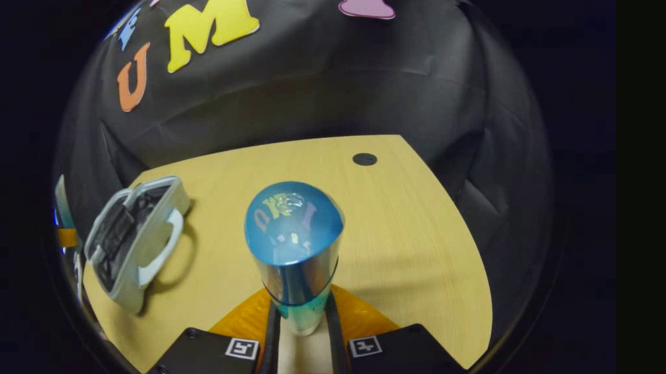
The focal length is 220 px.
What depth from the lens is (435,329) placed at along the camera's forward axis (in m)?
0.18

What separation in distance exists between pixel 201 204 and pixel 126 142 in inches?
23.96

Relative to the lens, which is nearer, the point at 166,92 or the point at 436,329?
the point at 436,329

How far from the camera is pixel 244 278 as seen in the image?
248 mm

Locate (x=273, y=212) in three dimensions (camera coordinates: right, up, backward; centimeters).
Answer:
(-2.0, -1.0, -7.0)

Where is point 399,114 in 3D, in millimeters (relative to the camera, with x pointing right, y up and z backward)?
(226, 274, -651)

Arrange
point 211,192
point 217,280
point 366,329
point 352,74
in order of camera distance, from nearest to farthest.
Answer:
1. point 366,329
2. point 217,280
3. point 211,192
4. point 352,74

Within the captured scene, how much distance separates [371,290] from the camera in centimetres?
23.6

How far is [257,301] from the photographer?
10.7cm

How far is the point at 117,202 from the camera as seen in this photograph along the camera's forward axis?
31.0 centimetres

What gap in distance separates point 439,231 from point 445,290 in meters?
0.11

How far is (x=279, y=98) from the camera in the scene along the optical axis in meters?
0.59

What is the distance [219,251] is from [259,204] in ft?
0.92

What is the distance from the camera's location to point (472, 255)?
0.27 metres

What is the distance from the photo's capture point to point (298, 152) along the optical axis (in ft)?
1.84

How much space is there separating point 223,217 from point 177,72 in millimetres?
604

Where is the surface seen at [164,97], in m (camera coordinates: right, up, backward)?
(-0.562, 0.391, -0.520)

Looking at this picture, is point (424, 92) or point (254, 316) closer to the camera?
point (254, 316)

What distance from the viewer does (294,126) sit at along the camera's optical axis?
25.90 inches

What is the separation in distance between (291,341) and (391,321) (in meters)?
0.16

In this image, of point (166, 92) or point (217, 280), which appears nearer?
point (217, 280)

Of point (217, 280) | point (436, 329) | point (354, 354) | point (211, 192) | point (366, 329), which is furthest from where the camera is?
point (211, 192)

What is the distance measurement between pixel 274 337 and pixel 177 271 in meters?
0.28
